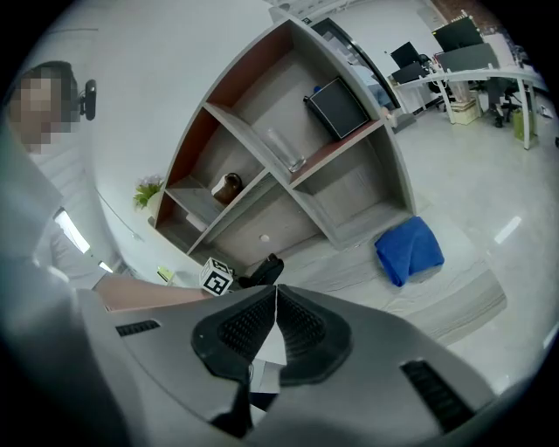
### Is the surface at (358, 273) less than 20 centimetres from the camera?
No

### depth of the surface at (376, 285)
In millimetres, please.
254

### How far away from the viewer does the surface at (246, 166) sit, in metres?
0.413

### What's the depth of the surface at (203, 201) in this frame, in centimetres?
45.2

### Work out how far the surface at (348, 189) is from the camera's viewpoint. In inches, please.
16.1

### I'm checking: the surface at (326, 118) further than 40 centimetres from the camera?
No

